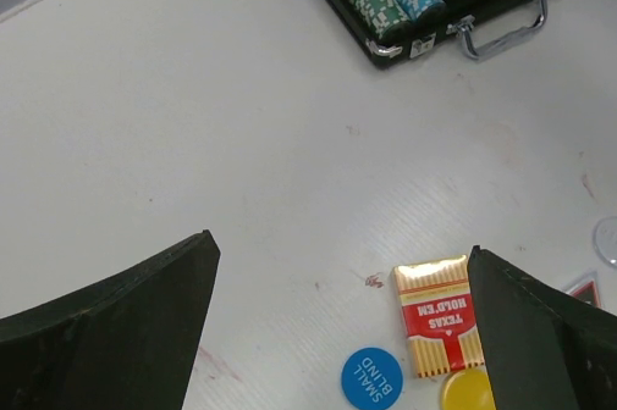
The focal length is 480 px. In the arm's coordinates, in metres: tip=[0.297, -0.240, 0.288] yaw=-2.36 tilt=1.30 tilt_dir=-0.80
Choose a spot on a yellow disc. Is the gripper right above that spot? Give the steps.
Yellow disc: at (467, 397)
Going straight down, the gripper lands at: (327, 360)
Offset right in the image ≈ 0.113 m
Offset up in the image ≈ -0.029 m
Image right, in the arm's axes = (cos(yaw), sin(yaw)) = (cos(-2.36), sin(-2.36)) = (-0.710, -0.704)
Image up, in the arm's axes = (-sin(yaw), cos(yaw)) = (0.704, -0.710)
Move = offset right × image right + offset up × image up = 0.113 × (-0.710, -0.704) + (-0.029) × (0.704, -0.710) = (-0.101, -0.059) m
New position = tip + move = (0.297, -0.240) + (-0.101, -0.059) = (0.196, -0.299) m
Length of the move = √((-0.101)² + (-0.059)²) = 0.117 m
Lined up (within 0.02 m)? 0.117 ≥ 0.02, so no
